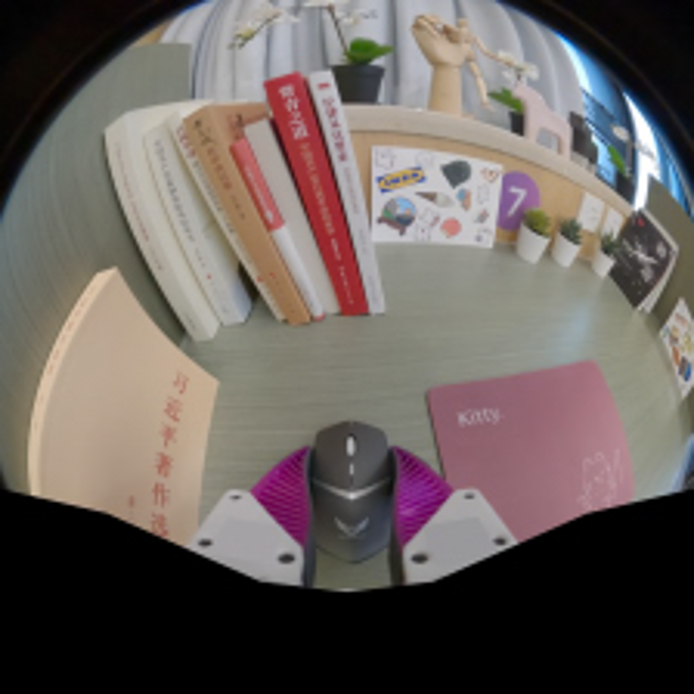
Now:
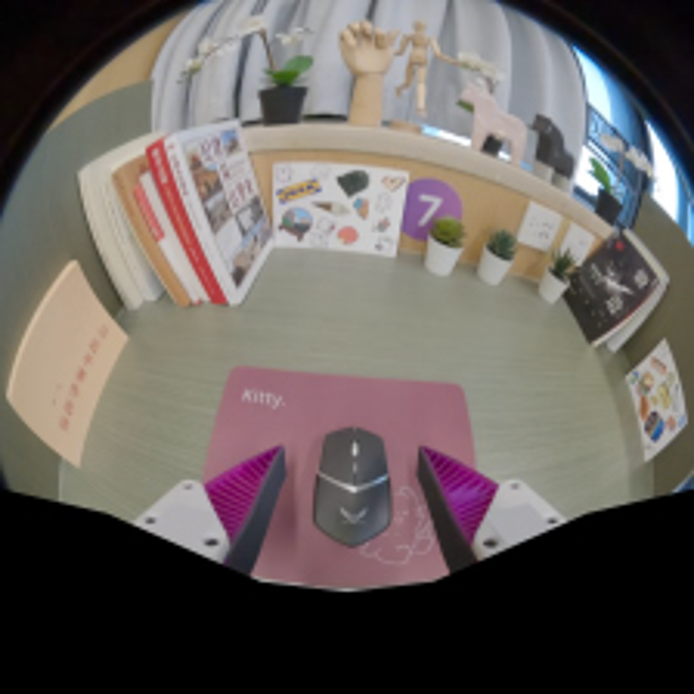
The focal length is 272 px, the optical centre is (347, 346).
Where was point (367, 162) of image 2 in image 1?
[465, 153]
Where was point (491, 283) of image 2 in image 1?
[564, 265]
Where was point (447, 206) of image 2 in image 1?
[530, 197]
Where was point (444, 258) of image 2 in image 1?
[536, 247]
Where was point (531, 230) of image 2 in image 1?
[586, 216]
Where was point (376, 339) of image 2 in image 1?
[531, 331]
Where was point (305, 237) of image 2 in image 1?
[407, 230]
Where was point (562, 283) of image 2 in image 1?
[610, 260]
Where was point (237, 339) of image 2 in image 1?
[407, 355]
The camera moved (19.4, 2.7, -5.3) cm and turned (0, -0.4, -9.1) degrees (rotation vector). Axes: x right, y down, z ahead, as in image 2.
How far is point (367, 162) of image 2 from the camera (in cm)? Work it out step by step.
In image 1: (465, 153)
Lens distortion: too large to triangulate
Estimated depth ≈ 34.6 cm
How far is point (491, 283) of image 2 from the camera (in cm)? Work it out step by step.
In image 1: (564, 265)
Lens distortion: too large to triangulate
Estimated depth ≈ 43.5 cm
